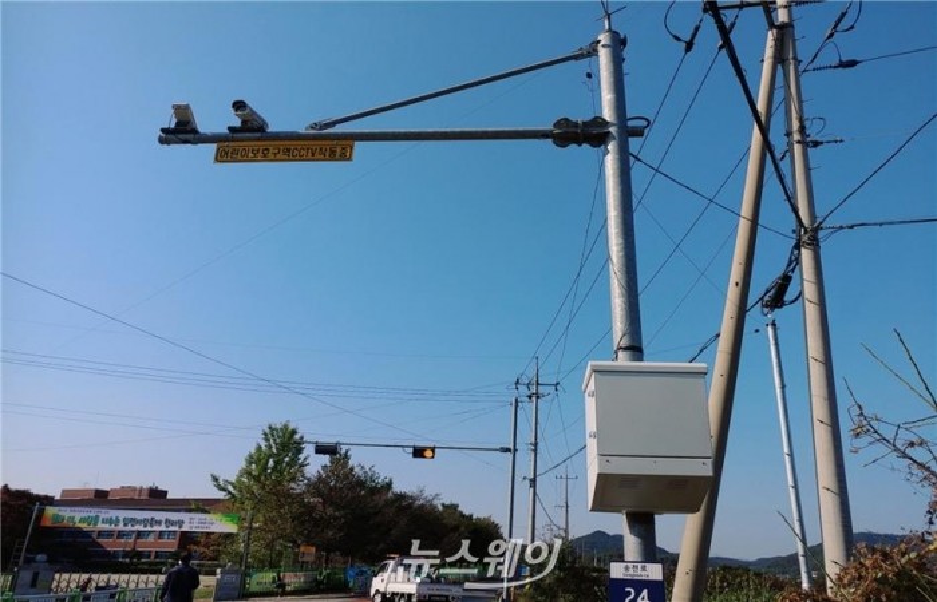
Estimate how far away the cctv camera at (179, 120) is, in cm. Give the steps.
Opposite edges: (160, 130), (199, 130)
Physical size ≈ 34.5 cm
Size in the image = 199 − 160 = 39 px
Focal length ≈ 710 px
Distance = focal length × physical size ÷ size in the image = 710 × 34.5 ÷ 39 = 628.1 cm
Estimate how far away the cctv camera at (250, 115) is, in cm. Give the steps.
Opposite edges: (229, 128), (268, 128)
Physical size ≈ 35.0 cm
Size in the image = 268 − 229 = 39 px
Distance = focal length × physical size ÷ size in the image = 710 × 35.0 ÷ 39 = 637.2 cm
